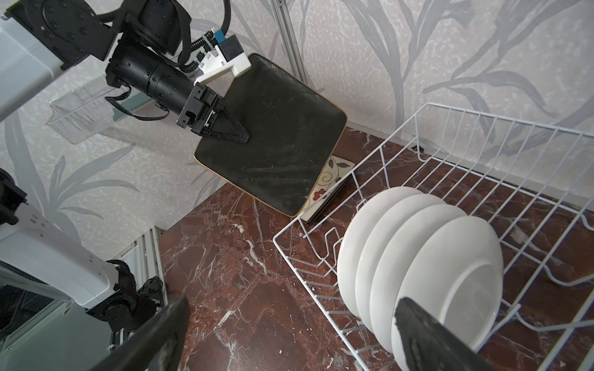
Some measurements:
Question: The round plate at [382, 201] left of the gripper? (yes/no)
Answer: no

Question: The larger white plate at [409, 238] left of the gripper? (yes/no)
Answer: no

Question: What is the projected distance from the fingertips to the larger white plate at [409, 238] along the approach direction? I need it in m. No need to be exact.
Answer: about 0.12 metres

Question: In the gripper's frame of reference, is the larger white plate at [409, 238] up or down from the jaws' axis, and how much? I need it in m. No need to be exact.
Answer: down 0.07 metres

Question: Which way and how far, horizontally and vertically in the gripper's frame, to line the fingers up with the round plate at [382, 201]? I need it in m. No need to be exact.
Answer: right 0.13 metres, down 0.05 metres

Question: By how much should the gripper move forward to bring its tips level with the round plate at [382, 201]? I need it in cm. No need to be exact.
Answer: about 18 centimetres

